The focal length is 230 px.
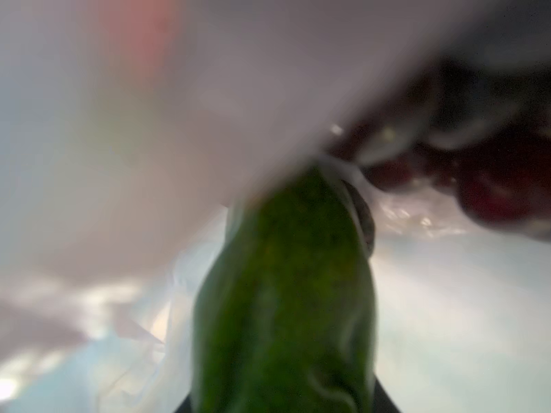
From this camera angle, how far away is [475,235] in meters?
0.079

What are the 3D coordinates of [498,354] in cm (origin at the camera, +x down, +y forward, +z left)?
(6.5, 10.6, -10.4)

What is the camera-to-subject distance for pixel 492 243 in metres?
0.076

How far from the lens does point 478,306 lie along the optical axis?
0.097m

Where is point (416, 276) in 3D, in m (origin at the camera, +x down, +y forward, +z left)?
(0.033, 0.114, -0.071)

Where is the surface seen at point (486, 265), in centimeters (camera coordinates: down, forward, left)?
(2.0, 8.3, -7.7)

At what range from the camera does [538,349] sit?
89mm

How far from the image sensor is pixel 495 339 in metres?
0.102

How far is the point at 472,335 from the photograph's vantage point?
111 millimetres

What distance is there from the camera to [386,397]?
2.93 inches

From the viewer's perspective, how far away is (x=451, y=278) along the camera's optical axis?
3.88 inches

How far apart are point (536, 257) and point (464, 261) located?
0.021 metres

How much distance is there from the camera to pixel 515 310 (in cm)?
8.6

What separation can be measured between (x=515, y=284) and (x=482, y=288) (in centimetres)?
1.2
